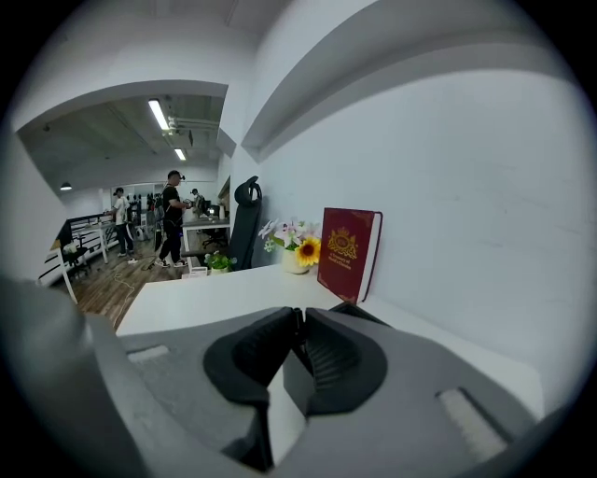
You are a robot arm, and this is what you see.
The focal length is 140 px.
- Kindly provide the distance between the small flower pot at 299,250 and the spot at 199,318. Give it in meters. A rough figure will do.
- About 0.29 meters.
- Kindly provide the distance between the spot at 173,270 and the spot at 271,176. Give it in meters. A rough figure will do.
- About 2.28 meters.
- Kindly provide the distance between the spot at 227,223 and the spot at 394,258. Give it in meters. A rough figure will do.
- About 2.08 meters.
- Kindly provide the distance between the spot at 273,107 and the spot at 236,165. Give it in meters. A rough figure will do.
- About 0.61 meters.
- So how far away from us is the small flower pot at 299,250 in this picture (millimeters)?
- About 394 millimeters.
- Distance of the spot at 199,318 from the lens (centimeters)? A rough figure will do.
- About 23 centimeters.
